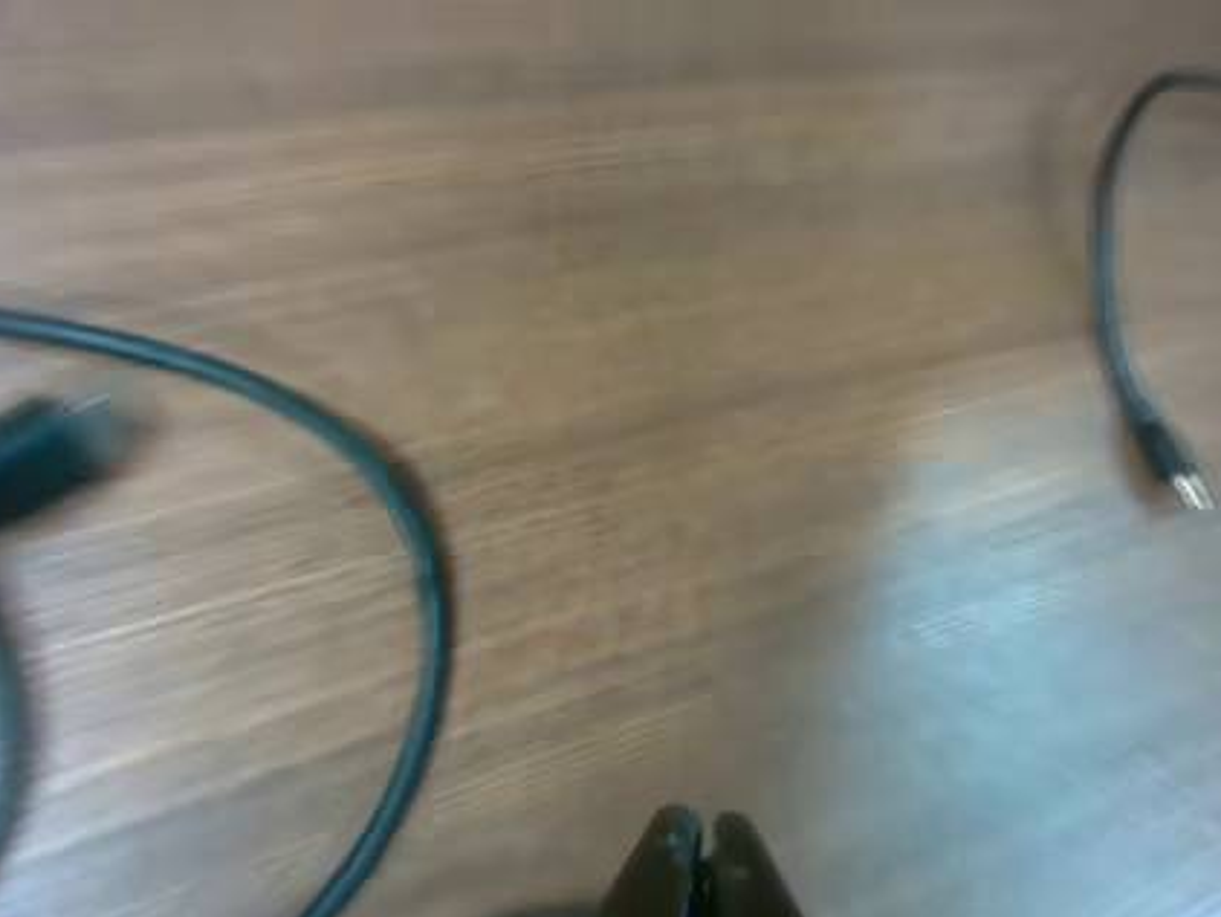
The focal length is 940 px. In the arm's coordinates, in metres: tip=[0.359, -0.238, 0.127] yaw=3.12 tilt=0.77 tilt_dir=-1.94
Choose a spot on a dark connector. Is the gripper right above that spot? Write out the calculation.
Dark connector: pixel (21, 467)
Where the gripper would land: (521, 807)
Error right in the picture ≈ -0.109 m
Error up in the picture ≈ 0.068 m
Picture right, in the arm's axes = (cos(yaw), sin(yaw)) = (cos(3.12), sin(3.12)) = (-1.000, 0.022)
Picture up, in the arm's axes = (-sin(yaw), cos(yaw)) = (-0.022, -1.000)
Move = error right × picture right + error up × picture up = -0.109 × (-1.000, 0.022) + 0.068 × (-0.022, -1.000) = (0.108, -0.070) m
New position = tip + move = (0.359, -0.238) + (0.108, -0.070) = (0.467, -0.308) m
Distance to move = √(0.108² + (-0.070)²) = 0.129 m
Lined up (within 0.02 m)? 0.129 ≥ 0.02, so no
